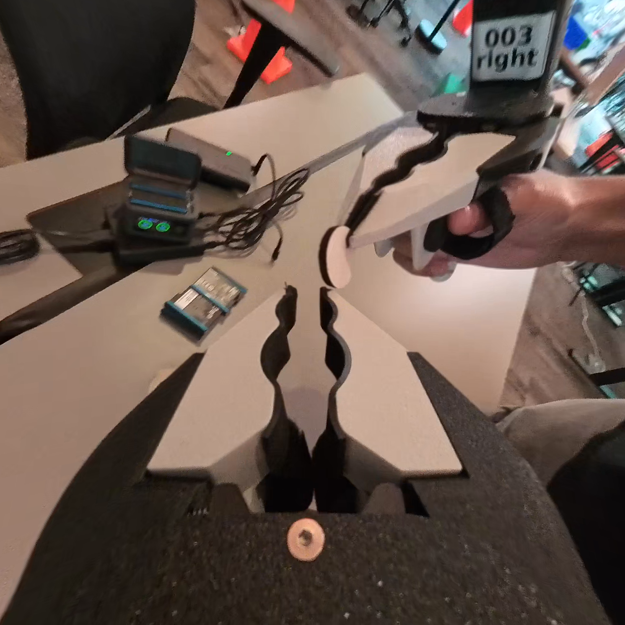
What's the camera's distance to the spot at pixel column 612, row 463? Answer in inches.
11.4 in from the camera.
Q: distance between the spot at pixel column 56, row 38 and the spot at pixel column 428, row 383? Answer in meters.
Somewhere around 0.648 m.
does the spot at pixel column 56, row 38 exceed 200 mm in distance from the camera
Yes.
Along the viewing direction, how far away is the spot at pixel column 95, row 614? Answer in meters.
I'd say 0.040 m.
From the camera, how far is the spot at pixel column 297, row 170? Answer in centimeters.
It's roughly 59.7 cm from the lens.
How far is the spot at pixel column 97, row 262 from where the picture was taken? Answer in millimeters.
Maybe 365 mm.
